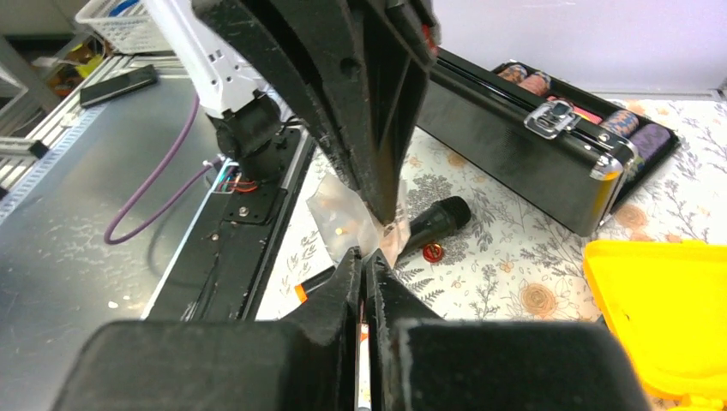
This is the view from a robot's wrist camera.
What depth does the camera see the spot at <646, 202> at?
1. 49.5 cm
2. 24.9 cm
1. 49.5 cm
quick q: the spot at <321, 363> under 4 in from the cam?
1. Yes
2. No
1. Yes
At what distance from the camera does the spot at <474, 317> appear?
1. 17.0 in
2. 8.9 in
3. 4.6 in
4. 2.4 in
1. 17.0 in
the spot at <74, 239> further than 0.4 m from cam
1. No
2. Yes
2. Yes
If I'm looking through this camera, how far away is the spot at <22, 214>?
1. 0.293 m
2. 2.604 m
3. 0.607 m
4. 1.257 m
3. 0.607 m
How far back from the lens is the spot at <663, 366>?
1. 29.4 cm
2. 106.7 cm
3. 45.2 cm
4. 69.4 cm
1. 29.4 cm
